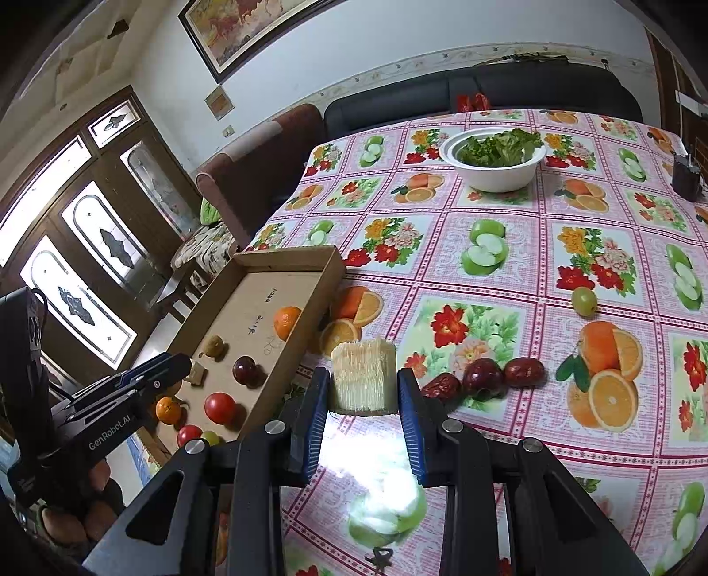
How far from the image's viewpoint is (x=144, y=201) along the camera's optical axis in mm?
2127

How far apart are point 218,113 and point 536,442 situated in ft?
9.493

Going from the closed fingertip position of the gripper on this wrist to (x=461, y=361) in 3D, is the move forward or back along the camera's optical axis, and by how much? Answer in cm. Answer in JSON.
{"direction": "forward", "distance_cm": 6.9}

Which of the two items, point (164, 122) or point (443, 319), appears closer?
point (443, 319)

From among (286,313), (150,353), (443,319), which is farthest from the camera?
(150,353)

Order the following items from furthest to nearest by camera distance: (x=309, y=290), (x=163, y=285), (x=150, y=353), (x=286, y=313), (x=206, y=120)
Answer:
1. (x=163, y=285)
2. (x=150, y=353)
3. (x=206, y=120)
4. (x=309, y=290)
5. (x=286, y=313)

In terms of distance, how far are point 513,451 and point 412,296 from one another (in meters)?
0.200

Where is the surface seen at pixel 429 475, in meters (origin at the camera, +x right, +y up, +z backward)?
(0.019, -0.047, -0.063)

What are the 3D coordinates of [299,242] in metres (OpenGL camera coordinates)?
(-0.097, 0.098, -0.412)

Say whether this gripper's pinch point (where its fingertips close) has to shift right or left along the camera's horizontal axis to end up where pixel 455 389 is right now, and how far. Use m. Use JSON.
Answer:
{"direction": "right", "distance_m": 0.062}

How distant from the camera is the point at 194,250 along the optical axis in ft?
6.549

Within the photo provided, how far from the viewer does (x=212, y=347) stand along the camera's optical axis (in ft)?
0.953

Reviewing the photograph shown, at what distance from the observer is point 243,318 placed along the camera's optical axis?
33.3cm

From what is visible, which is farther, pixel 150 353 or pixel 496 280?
pixel 150 353

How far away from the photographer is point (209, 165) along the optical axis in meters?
1.096

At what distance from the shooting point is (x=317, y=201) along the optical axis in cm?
47.7

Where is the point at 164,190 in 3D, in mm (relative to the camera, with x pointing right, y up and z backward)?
(-2301, 1338, -2366)

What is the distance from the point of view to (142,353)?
2.247m

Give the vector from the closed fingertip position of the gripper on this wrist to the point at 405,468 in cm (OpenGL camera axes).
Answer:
(2.9, -7.5, -3.2)

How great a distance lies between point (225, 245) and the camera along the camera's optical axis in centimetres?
162.3

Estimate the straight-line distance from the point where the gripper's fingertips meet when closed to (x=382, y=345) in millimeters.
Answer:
23

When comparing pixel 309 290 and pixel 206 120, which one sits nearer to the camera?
pixel 309 290

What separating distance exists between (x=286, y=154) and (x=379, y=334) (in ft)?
5.172

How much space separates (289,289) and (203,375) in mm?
158

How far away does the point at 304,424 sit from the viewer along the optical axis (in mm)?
79

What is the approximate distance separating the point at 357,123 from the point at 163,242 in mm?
2533

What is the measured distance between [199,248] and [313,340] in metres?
2.190
